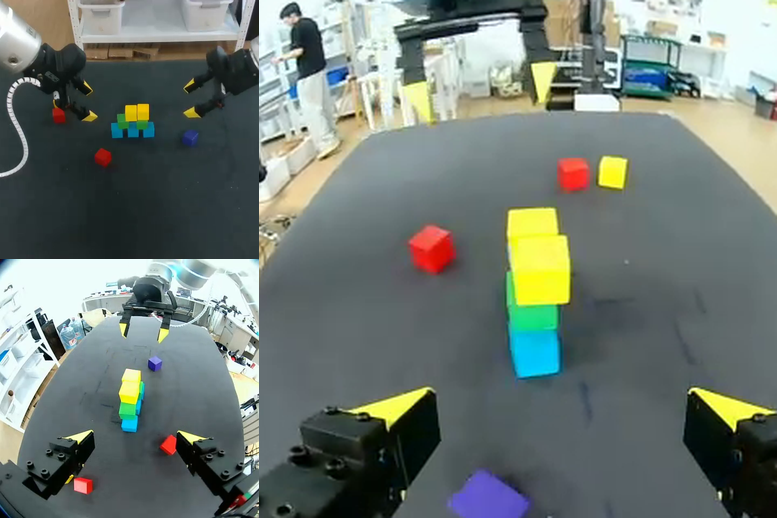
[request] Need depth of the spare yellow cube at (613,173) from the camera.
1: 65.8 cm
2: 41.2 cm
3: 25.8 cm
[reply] 2
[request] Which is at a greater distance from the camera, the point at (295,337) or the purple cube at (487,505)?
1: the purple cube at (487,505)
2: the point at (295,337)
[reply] 2
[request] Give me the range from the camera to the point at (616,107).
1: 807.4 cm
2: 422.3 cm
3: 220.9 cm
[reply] 3
